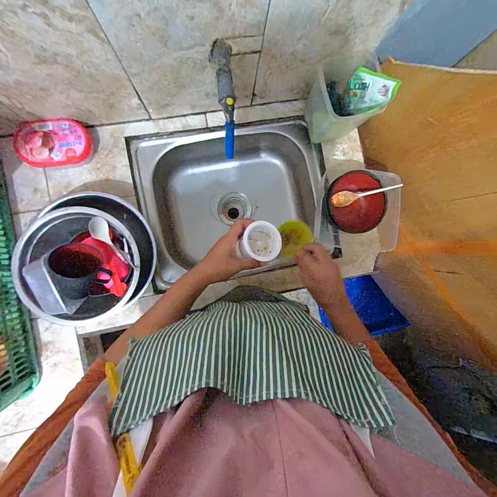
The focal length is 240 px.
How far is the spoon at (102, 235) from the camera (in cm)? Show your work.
Edge pixels: (98, 216), (134, 270)
Physical size parallel to the image plane ≈ 13.9 cm
Size in the image = √((134 − 98)² + (270 − 216)²) = 65 px
Depth = focal length × physical size ÷ size in the image = 240 × 13.9 ÷ 65 = 51.3 cm
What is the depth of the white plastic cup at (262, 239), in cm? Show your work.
Edge pixels: (236, 245), (281, 245)
Physical size parallel to the image plane ≈ 8.9 cm
Size in the image = 281 − 236 = 45 px
Depth = focal length × physical size ÷ size in the image = 240 × 8.9 ÷ 45 = 47.5 cm
